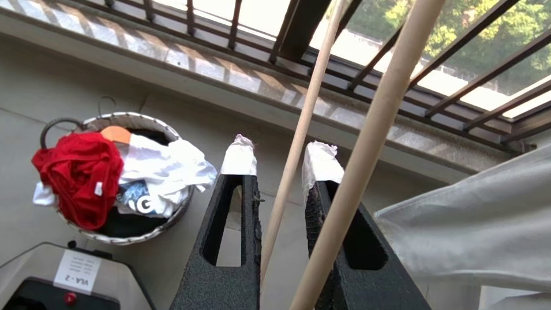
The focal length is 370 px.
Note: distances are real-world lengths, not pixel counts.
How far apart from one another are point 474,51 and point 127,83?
1093mm

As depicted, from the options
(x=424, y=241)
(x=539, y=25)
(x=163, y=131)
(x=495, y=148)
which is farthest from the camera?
(x=495, y=148)

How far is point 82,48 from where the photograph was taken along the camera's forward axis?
1183mm

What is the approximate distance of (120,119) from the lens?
100.4 cm

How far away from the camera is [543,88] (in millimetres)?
989

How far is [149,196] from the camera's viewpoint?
3.095 ft

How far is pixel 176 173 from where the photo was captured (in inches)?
37.66

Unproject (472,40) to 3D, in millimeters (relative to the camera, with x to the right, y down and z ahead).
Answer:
(439, -257, 885)

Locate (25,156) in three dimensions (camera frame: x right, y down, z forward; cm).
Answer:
(-86.0, 0.3, 122.8)

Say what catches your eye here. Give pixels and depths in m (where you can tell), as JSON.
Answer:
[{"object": "hanger", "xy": [117, 135]}, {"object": "white printed shirt", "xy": [160, 172], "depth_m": 0.954}, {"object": "laundry basket", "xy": [131, 236], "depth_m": 0.939}, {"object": "red garment", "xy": [78, 177], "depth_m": 0.874}]

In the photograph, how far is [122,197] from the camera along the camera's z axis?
3.044 feet

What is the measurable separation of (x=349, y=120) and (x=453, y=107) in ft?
1.03

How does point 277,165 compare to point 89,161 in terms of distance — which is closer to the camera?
point 89,161

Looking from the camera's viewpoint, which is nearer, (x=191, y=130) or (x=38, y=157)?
(x=38, y=157)

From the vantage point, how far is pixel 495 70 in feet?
3.08

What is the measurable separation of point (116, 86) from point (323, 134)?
76.1 cm

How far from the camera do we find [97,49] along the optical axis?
115.8 cm

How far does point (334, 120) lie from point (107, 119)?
0.66 meters
